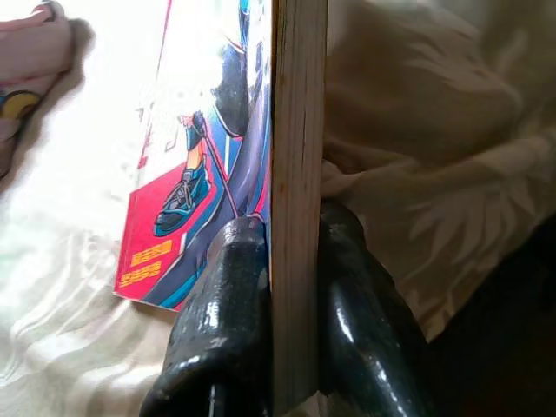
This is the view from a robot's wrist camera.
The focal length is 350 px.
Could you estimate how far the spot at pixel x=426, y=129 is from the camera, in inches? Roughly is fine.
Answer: About 5 in from the camera.
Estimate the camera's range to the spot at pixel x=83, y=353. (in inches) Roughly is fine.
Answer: Maybe 7 in.
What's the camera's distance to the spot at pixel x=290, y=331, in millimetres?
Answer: 65 mm, roughly.
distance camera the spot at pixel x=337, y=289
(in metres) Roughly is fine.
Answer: Approximately 0.06 m.
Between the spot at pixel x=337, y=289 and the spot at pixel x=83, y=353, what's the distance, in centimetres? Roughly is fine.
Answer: They're about 16 cm apart.
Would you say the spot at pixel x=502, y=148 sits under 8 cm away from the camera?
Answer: no
